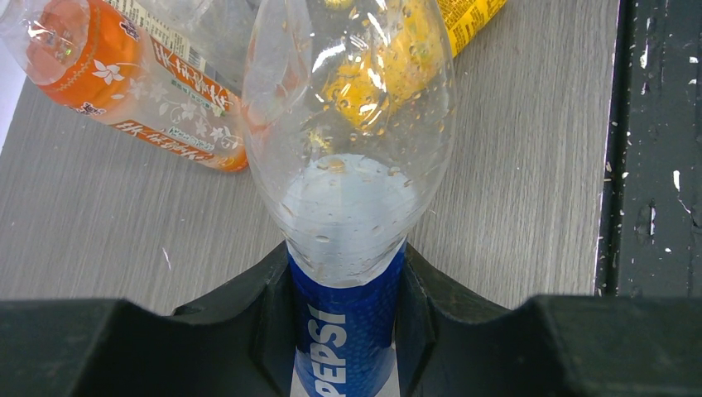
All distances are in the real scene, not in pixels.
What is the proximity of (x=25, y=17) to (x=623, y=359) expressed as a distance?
9.94 inches

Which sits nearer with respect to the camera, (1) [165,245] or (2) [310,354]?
(2) [310,354]

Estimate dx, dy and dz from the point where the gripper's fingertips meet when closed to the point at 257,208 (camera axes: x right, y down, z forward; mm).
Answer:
(-86, -10, 191)

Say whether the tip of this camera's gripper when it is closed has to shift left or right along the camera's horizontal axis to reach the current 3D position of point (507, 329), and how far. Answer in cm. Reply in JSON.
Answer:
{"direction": "right", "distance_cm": 2.2}

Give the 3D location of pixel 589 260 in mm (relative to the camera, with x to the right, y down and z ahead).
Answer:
(167, 43, 248)

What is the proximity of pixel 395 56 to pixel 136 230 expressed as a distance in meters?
0.395

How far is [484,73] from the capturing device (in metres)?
0.297

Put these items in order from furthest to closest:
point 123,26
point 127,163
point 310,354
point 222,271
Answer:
1. point 127,163
2. point 222,271
3. point 123,26
4. point 310,354

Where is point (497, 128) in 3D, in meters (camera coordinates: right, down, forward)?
(0.118, -0.057, 0.285)

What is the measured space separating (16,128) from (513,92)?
2.020ft

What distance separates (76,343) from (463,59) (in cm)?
32.7

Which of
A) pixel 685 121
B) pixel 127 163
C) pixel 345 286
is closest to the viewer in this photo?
pixel 345 286

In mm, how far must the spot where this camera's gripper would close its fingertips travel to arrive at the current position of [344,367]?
50

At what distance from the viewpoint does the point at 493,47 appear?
0.299 metres

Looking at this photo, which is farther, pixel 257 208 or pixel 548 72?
pixel 257 208

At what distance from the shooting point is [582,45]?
0.909ft

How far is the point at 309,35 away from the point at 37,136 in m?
0.561

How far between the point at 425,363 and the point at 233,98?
29.7 cm

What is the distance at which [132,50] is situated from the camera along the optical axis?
0.208 m

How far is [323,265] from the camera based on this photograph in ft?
0.296

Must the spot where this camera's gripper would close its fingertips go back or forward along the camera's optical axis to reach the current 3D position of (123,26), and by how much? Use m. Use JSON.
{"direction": "forward", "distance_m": 0.056}

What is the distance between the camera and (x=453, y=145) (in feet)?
0.956

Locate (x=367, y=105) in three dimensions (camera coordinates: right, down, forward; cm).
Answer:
(0.3, -2.0, 7.6)

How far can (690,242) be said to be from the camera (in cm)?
23.2

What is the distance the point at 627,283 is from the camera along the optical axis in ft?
0.783

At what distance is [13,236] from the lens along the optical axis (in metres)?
0.441

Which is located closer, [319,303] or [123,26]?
[319,303]
